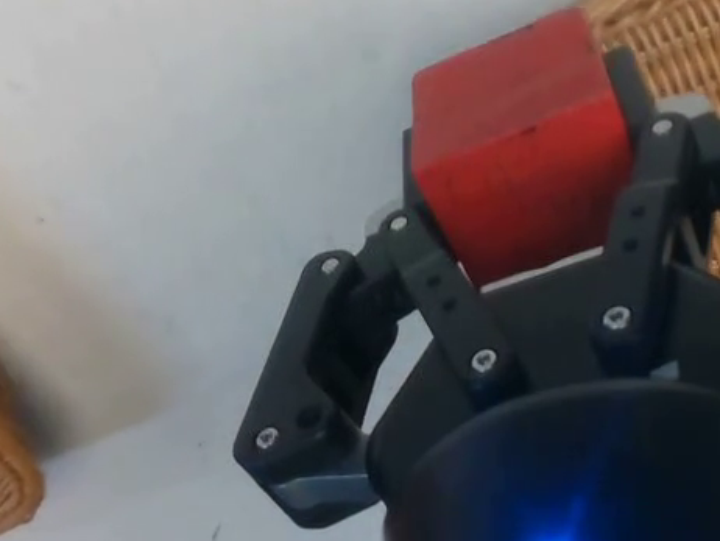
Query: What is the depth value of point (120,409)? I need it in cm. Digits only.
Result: 53.7
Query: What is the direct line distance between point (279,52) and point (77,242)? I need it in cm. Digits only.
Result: 14.2
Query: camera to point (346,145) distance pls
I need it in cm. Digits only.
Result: 44.0
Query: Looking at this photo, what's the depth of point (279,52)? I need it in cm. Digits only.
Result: 41.1
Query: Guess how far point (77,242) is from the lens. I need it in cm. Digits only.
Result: 46.8
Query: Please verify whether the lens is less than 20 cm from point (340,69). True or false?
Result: False.
